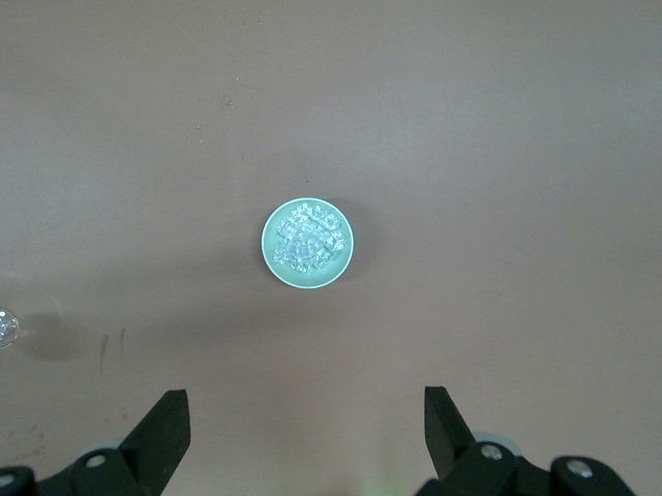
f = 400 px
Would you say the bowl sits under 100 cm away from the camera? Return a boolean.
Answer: true
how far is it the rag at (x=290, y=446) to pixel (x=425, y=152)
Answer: no rag in view
